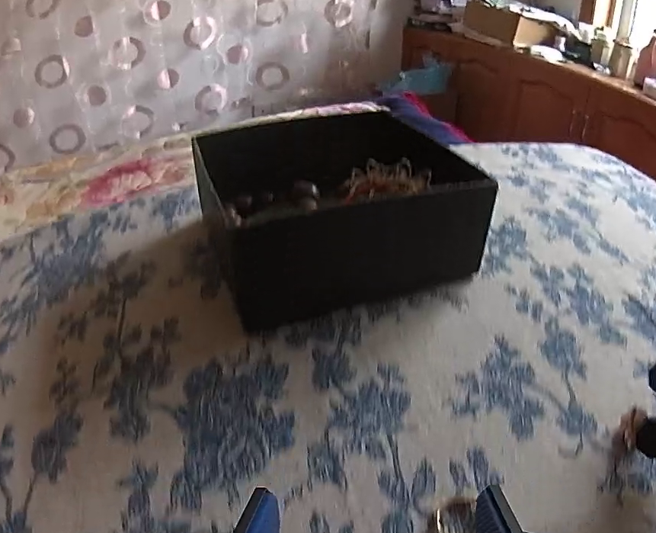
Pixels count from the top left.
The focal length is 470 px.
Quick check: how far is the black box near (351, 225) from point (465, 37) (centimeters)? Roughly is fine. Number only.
196
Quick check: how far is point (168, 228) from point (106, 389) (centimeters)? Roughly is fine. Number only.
14
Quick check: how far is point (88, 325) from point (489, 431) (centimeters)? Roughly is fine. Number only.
20
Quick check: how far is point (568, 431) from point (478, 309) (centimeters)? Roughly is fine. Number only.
8
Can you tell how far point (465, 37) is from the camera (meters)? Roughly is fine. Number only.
1.80
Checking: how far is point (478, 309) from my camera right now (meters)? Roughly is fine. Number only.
0.22
